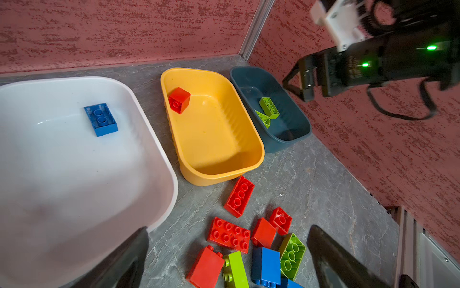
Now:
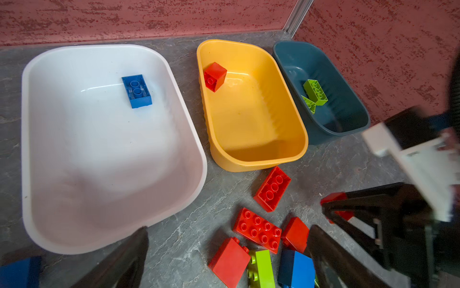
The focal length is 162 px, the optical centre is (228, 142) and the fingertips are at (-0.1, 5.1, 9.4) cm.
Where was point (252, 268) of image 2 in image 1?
[226, 271]
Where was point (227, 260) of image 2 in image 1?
[203, 268]
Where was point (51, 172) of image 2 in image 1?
[9, 209]
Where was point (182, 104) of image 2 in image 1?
[149, 128]
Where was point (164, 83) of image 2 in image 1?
[130, 110]
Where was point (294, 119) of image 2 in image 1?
[251, 133]
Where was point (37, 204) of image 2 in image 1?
out of view
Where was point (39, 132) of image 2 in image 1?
out of view
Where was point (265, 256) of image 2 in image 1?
[237, 257]
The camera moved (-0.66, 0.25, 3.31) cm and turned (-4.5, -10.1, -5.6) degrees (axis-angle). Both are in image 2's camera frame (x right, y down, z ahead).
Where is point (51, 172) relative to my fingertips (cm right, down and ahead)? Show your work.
Same point in image 1: (9, 209)
Lens distortion: small
Without the rotation = (9, 209) rotated by (4.5, 10.1, 5.6) degrees = (74, 168)
Shift in x = 74 - 51 = 23 px
Pixels from centre = 74 - 228 = -154 px
Depth = (focal length * move right - pixels from centre * move ahead) / shift = (162 * (-0.66) - (-154) * 3.31) / 23 = (-106.92 - (-509.74)) / 23 = 402.82 / 23 = 17.5 cm
Right of the camera ~ -19.1 cm
Down from the camera ~ 3.0 cm
From the fingertips = (right, down, depth) - fingertips = (-19.1, 3.0, 17.5) - (-0.1, 5.1, 9.4) = (-19.0, -2.1, 8.1) cm
If I closed now, would that point be between the fingertips? no
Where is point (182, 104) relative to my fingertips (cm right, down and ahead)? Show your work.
Same point in image 1: (149, 128)
Lens distortion: small
Without the rotation = (149, 128) rotated by (4.5, 10.1, 5.6) degrees = (183, 110)
Shift in y = 110 - 104 = 6 px, too small to triangulate
Depth by eye ~ 22.6 cm
Right of the camera ~ -6.3 cm
Down from the camera ~ -5.1 cm
From the fingertips = (right, down, depth) - fingertips = (-6.3, -5.1, 22.6) - (-0.1, 5.1, 9.4) = (-6.2, -10.2, 13.2) cm
If I closed now, would that point be between the fingertips? no
